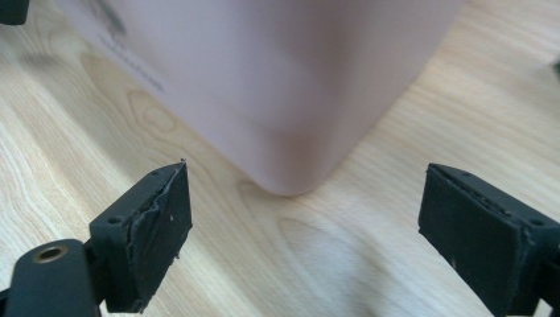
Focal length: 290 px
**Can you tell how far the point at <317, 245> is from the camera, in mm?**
135 mm

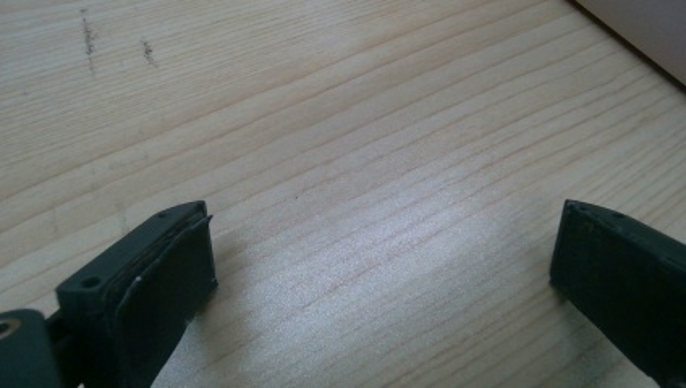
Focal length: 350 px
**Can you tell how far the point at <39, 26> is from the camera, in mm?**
149 mm

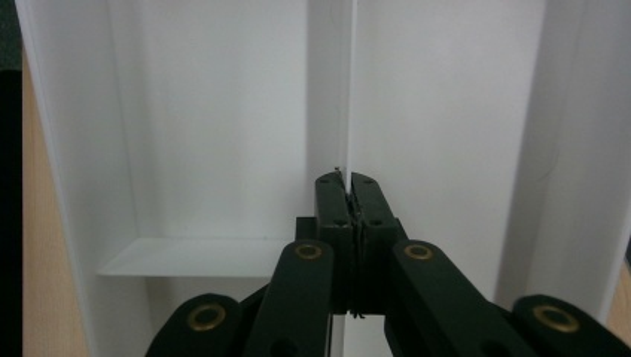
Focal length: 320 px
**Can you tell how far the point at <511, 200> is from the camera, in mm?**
184 mm

